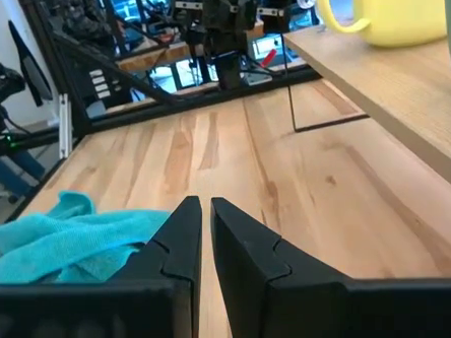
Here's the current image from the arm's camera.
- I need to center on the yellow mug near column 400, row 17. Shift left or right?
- right
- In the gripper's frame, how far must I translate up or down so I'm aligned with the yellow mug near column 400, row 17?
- up by 6.6 centimetres
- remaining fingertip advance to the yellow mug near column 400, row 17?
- ~16.9 centimetres
